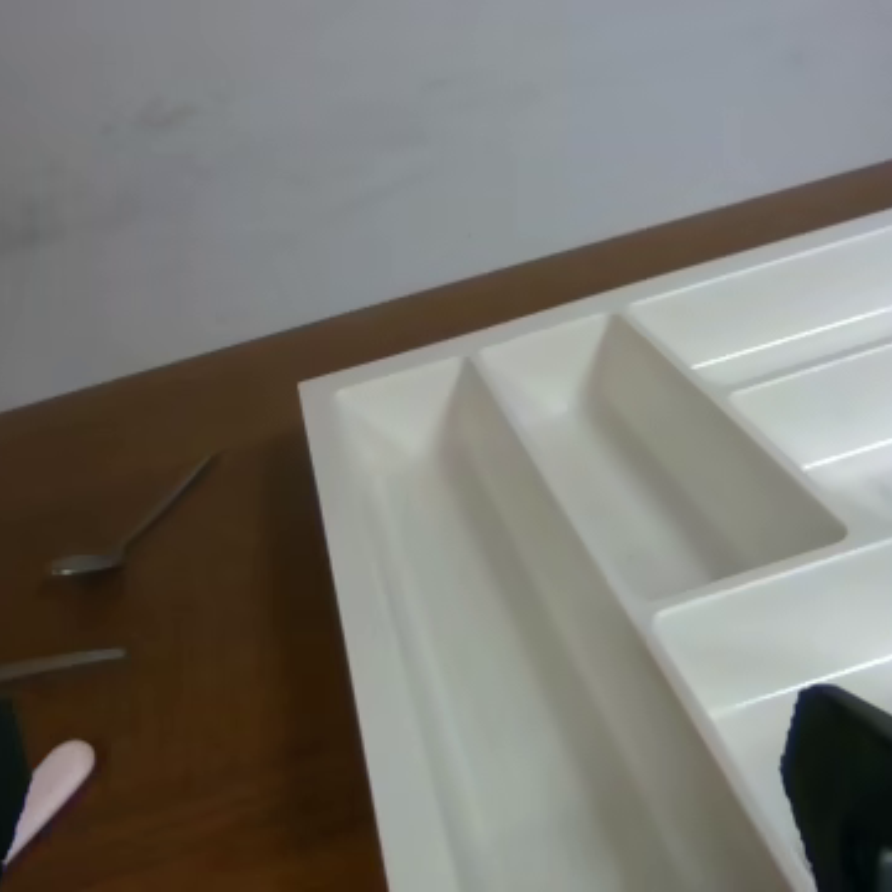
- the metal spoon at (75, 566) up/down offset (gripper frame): 17 cm down
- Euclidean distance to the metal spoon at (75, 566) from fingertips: 37 cm
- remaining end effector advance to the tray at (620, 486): 27 cm
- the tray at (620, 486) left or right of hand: Right
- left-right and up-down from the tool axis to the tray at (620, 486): 10 cm right and 11 cm down
